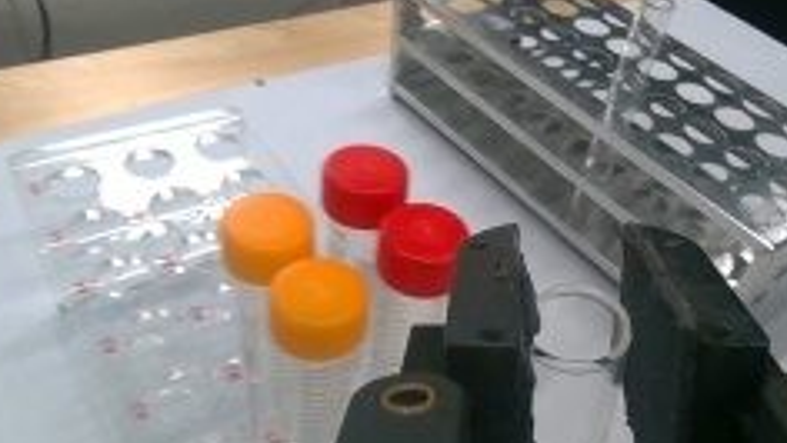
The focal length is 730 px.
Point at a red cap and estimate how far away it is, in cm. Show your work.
Pixel: (421, 234)
Edge pixels: (404, 294), (432, 205)
Apparent size = sqrt((432 - 404)^2 + (294 - 205)^2) = 93 px
Actual size ≈ 2.2 cm
Depth = focal length * actual size / apparent size = 730 * 2.2 / 93 = 17.3 cm
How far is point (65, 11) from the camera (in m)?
1.742
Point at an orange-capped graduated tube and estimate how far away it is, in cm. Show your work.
Pixel: (318, 284)
Edge pixels: (278, 358), (361, 358)
Apparent size = 361 - 278 = 83 px
Actual size ≈ 1.7 cm
Depth = focal length * actual size / apparent size = 730 * 1.7 / 83 = 15.0 cm
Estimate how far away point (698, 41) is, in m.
0.561
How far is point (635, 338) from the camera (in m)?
0.101
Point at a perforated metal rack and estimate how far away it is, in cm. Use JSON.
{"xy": [705, 164], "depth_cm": 29.8}
